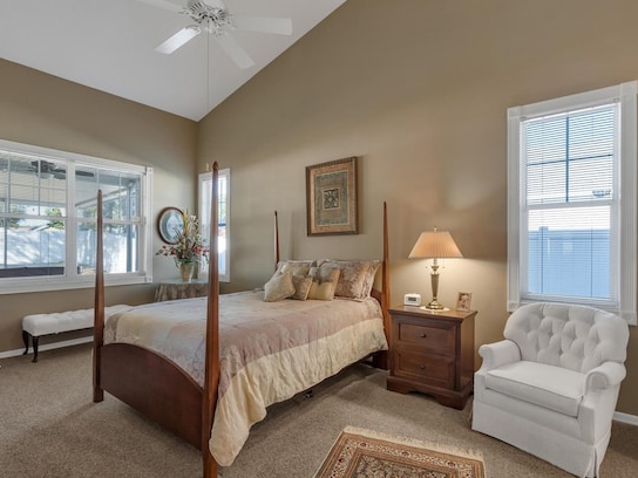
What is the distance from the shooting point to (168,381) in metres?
2.29

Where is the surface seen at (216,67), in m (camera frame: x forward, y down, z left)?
(4.91, -2.35, 1.40)

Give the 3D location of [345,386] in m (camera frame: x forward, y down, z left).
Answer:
(3.34, 1.38, -0.25)

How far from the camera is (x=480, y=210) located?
3296 millimetres

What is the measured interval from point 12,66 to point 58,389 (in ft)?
12.1

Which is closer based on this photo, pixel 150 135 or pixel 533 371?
pixel 533 371

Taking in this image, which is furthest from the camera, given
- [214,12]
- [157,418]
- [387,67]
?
[387,67]

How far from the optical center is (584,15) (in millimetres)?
2821

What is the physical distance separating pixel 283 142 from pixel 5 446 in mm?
4046

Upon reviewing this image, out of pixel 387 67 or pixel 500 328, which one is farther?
pixel 387 67

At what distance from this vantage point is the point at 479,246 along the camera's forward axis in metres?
3.31

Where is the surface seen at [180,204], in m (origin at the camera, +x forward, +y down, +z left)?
(5.91, -0.57, 2.29)

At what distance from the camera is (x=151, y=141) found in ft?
18.0

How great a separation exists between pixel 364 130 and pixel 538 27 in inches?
72.0

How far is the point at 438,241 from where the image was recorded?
3159 mm

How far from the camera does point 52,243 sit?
179 inches

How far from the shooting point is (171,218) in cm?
578

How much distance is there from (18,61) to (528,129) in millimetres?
5530

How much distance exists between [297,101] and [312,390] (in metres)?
3.57

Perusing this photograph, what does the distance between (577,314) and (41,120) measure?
19.5 feet

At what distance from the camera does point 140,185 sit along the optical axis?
17.8ft

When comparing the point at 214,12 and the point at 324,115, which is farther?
the point at 324,115

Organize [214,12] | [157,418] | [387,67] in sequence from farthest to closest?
[387,67]
[214,12]
[157,418]
